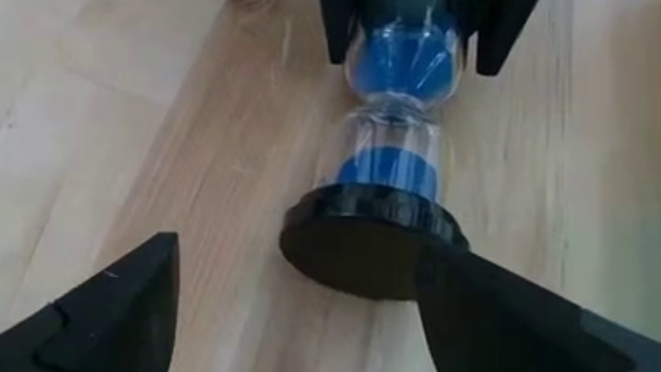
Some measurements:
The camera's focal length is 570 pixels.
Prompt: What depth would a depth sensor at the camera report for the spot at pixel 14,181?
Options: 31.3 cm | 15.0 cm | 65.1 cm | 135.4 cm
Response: 15.0 cm

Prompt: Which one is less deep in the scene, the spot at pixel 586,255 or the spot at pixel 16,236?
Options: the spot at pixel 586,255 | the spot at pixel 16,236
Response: the spot at pixel 16,236

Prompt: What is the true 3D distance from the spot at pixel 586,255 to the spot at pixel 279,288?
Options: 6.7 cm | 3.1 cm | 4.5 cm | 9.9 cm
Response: 9.9 cm

